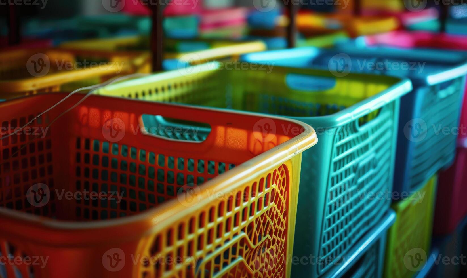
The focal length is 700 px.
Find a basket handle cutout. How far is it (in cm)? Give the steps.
Location: (174, 128)
Opposite edges: (143, 124), (209, 133)
Apparent size = sqrt((209 - 143)^2 + (133 - 124)^2) = 67 px
True size ≈ 9.5 cm
Depth = focal length * true size / apparent size = 700 * 9.5 / 67 = 99.3 cm
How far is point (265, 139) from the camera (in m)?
0.844
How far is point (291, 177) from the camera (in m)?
0.813
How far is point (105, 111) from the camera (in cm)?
91.8
